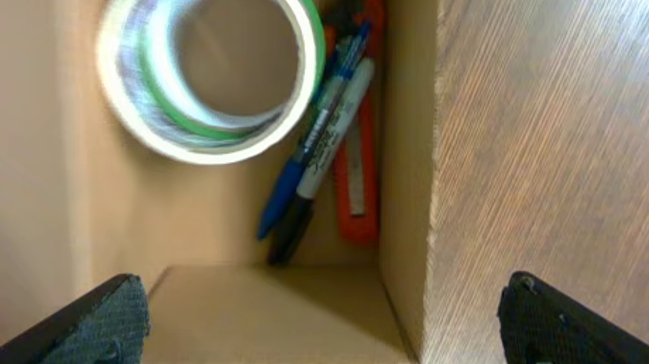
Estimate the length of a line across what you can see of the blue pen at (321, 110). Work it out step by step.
Actual size ≈ 14.3 cm
Edges: (259, 239), (365, 22)
Size in the image = √((365 - 259)² + (239 - 22)²) = 242 px
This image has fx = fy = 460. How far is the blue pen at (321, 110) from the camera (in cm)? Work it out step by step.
Depth = focal length · actual size / size in the image = 460 · 14.3 / 242 = 27.2 cm
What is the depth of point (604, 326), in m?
0.069
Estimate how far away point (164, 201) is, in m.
0.274
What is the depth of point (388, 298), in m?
0.251
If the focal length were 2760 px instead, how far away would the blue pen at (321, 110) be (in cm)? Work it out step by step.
Depth = focal length · actual size / size in the image = 2760 · 14.3 / 242 = 163.1 cm
